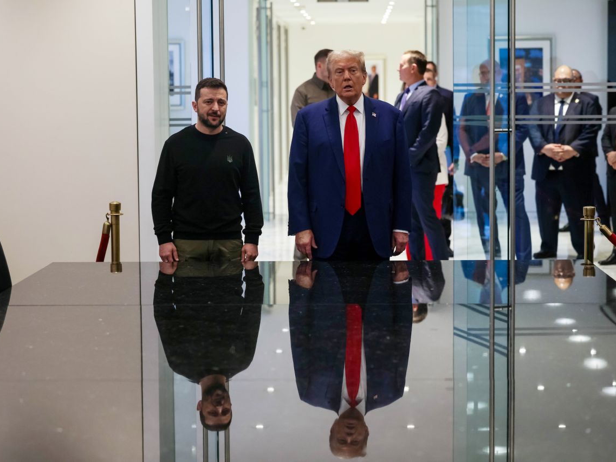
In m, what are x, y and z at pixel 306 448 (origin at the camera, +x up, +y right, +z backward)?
(-0.31, 0.00, -1.27)

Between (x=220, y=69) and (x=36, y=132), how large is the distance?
53.0 inches

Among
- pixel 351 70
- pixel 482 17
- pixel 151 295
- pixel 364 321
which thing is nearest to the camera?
pixel 364 321

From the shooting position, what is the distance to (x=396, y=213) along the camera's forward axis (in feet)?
12.5

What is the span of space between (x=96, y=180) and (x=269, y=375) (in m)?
4.68

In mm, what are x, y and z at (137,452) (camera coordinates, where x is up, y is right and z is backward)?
(-314, -241, -1280)

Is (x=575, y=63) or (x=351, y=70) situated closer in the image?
(x=351, y=70)

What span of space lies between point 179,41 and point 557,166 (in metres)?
2.87

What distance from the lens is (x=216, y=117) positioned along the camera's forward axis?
4.04 meters

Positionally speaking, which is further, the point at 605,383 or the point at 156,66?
the point at 156,66

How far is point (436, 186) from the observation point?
284 inches

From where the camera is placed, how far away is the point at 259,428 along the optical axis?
4.43ft

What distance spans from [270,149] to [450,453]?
1005 centimetres

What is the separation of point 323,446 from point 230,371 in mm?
388

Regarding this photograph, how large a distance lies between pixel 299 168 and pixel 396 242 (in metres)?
0.51

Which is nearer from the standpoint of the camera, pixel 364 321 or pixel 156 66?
pixel 364 321

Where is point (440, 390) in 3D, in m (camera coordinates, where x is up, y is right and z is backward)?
(-0.27, 0.23, -1.54)

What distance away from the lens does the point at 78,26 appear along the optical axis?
5977mm

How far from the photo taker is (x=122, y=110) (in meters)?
6.00

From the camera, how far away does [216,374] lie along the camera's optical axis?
1597 millimetres

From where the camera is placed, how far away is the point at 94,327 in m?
2.05

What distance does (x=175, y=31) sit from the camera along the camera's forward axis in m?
5.94

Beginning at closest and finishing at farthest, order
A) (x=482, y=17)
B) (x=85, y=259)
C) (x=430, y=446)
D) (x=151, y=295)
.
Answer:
1. (x=430, y=446)
2. (x=151, y=295)
3. (x=482, y=17)
4. (x=85, y=259)
